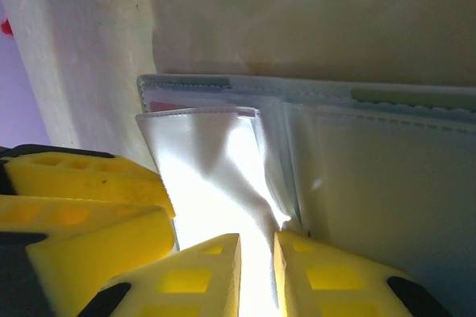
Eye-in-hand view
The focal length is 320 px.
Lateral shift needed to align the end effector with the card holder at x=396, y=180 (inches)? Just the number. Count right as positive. 1.1
